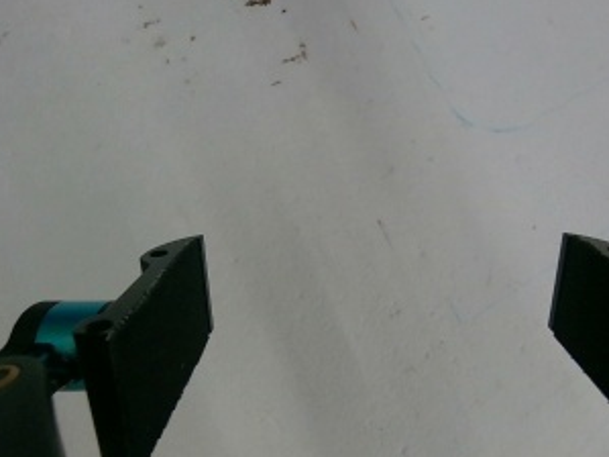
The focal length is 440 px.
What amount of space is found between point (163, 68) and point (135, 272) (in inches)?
3.79

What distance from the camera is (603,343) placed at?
0.081 meters

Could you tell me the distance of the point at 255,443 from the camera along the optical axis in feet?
0.660

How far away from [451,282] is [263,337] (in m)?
0.096

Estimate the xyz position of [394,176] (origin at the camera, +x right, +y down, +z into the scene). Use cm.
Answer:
(4.5, -2.6, 22.1)

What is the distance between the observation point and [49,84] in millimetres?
207

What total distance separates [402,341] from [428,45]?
0.505 feet

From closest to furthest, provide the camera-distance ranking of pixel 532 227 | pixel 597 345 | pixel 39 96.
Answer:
1. pixel 597 345
2. pixel 39 96
3. pixel 532 227

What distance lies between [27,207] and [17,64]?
2.56 inches

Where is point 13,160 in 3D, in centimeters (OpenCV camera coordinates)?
(-12.8, -3.0, 20.2)

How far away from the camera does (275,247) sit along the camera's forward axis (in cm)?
21.1

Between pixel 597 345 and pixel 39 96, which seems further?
pixel 39 96

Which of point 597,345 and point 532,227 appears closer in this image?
point 597,345

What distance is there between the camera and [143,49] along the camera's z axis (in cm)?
21.4

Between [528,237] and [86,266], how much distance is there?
21.6cm

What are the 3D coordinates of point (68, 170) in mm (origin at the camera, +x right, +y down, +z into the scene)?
(-105, -26, 204)

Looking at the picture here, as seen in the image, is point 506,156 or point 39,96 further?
point 506,156

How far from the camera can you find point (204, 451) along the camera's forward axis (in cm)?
19.9

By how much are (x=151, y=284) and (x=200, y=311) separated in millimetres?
24

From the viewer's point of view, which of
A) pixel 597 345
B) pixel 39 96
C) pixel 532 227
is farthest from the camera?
pixel 532 227

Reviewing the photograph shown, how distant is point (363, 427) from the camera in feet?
0.680

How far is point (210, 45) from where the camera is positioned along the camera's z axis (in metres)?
0.218

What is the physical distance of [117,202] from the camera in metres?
0.205
